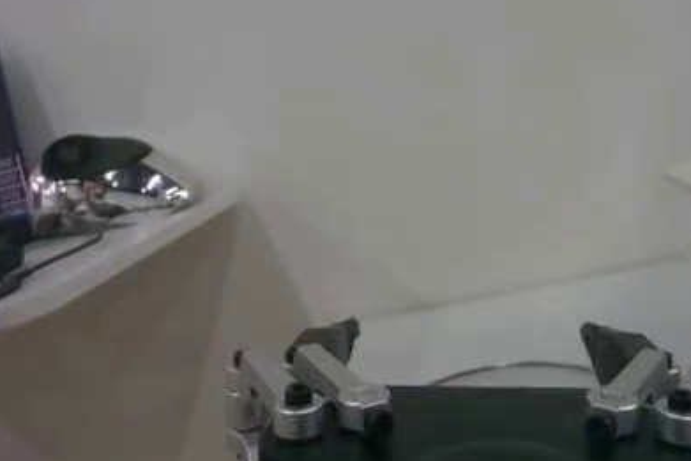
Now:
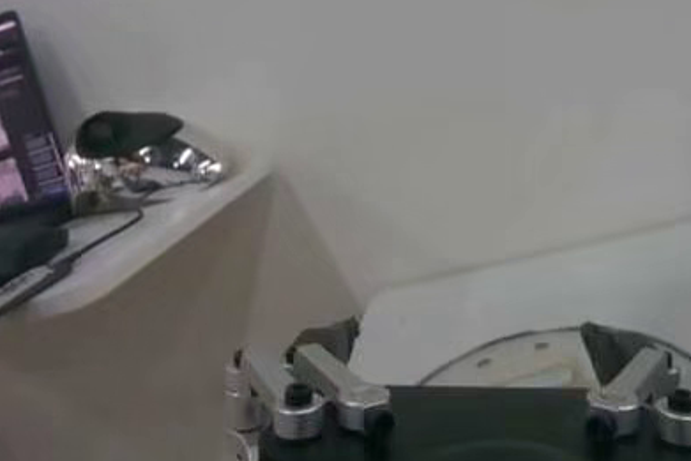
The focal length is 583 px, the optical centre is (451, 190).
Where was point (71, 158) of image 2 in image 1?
[36, 180]
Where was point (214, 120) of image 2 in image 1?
[185, 148]
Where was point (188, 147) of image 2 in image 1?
[156, 173]
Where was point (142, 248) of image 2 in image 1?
[96, 267]
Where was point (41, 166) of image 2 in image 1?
[5, 188]
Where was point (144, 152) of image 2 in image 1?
[110, 176]
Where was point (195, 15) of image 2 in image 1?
[172, 44]
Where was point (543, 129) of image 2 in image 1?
[509, 169]
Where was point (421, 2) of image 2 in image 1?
[394, 41]
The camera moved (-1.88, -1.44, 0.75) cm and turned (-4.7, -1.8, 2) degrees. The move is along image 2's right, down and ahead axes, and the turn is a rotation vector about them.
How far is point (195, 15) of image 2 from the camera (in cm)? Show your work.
Match in image 1: (172, 44)
Lens distortion: small
Without the rotation = (172, 44) rotated by (4.7, 1.8, -2) degrees = (182, 4)
Shift in x = 182 − 195 = -13 px
Pixels from centre = 182 − 451 = -269 px
Depth = (focal length × move right − pixels from centre × move ahead) / shift = (583 × (-1.88) − (-269) × 0.75) / (-13) = (-1096.04 − (-201.75)) / (-13) = -894.29 / (-13) = 68.8 cm
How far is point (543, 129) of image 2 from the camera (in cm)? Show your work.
Match in image 1: (509, 169)
Lens distortion: small
Without the rotation = (509, 169) rotated by (4.7, 1.8, -2) degrees = (526, 118)
Shift in x = 526 − 543 = -17 px
Pixels from centre = 526 − 451 = 75 px
Depth = (focal length × move right − pixels from centre × move ahead) / shift = (583 × (-1.88) − 75 × 0.75) / (-17) = (-1096.04 − 56.25) / (-17) = -1152.29 / (-17) = 67.8 cm
